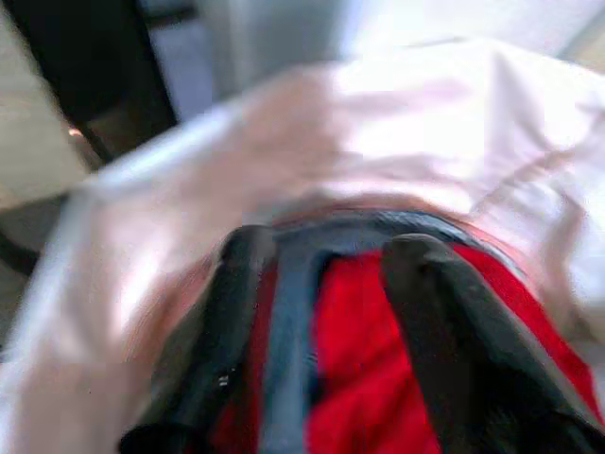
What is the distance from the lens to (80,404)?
17.1cm

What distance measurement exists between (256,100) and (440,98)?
10.5cm

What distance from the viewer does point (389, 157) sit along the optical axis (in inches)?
9.35

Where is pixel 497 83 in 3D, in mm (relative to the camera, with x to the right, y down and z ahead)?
(107, -75, 206)

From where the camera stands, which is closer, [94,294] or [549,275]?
[94,294]

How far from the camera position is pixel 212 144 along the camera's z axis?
0.608ft

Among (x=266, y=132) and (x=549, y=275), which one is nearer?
(x=266, y=132)

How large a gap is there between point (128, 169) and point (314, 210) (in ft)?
0.41

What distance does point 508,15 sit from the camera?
0.20 metres

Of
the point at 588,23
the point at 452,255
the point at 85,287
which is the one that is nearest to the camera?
the point at 452,255

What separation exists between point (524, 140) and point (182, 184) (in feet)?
0.65

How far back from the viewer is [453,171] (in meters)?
0.26

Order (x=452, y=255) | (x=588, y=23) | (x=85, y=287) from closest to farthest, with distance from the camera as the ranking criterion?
(x=452, y=255)
(x=85, y=287)
(x=588, y=23)

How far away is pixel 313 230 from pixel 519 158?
13.8cm

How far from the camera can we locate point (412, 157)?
0.24m

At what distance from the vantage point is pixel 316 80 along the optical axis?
0.606 ft

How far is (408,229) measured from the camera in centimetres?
26.8

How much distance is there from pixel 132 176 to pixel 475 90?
7.27 inches

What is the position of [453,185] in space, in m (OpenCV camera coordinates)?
(0.105, -0.025, 0.264)

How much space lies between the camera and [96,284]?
0.583 ft

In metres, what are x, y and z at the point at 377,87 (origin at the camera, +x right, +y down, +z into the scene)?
(0.039, -0.069, 0.196)

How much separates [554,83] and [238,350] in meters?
0.22
